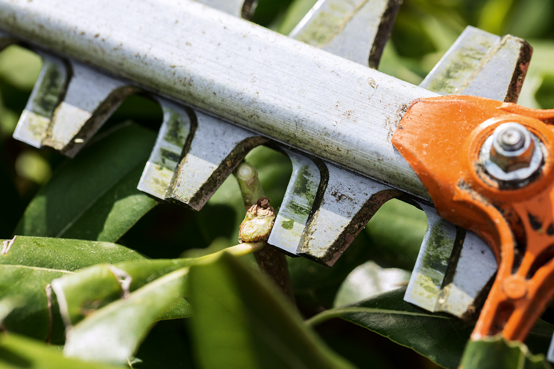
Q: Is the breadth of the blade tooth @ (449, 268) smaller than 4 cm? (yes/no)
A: Yes.
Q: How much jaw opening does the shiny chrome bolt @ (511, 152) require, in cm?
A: 1.5 cm.
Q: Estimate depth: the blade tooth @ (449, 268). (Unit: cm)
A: 16.7 cm.
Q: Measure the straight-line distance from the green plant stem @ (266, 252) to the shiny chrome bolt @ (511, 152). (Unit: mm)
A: 75 mm.
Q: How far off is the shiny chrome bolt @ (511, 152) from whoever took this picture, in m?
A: 0.152 m.
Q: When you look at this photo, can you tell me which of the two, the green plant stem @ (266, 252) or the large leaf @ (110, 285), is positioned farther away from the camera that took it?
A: The green plant stem.
